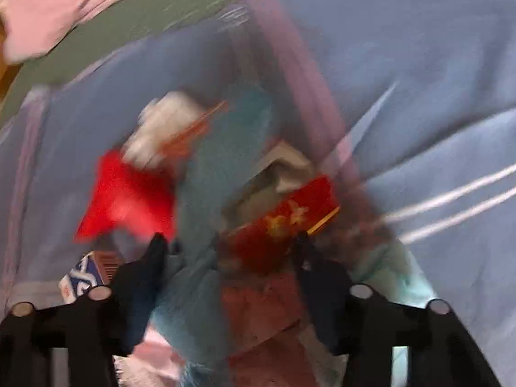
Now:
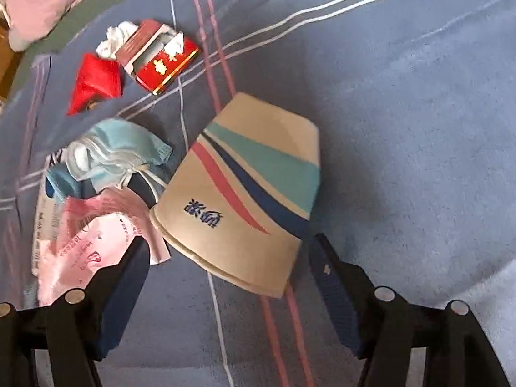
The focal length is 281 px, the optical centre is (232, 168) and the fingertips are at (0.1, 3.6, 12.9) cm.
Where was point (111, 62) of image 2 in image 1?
[152, 174]
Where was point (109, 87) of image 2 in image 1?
[151, 223]
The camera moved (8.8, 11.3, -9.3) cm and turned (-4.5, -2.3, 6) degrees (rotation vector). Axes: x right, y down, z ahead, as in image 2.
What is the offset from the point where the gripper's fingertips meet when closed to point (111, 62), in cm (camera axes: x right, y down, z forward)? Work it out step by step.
Match in image 1: (152, 174)
Lens distortion: too large to triangulate
Depth ≈ 26.7 cm
Right of the camera ≈ -13.0 cm
Down from the camera ≈ -11.4 cm
From the fingertips = (right, down, depth) - fingertips = (-13.0, -11.4, 26.7) - (0.1, 3.6, 12.9) = (-13.1, -15.0, 13.8) cm
Is that point where the fingertips would close? no
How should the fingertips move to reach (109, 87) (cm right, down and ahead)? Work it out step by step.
Match in image 1: (151, 223)
Lens distortion: too large to triangulate
Depth ≈ 26.3 cm
Right of the camera ≈ -12.8 cm
Down from the camera ≈ -8.4 cm
From the fingertips = (right, down, depth) - fingertips = (-12.8, -8.4, 26.3) - (0.1, 3.6, 12.9) = (-12.9, -12.0, 13.4) cm
Is that point where the fingertips would close? no
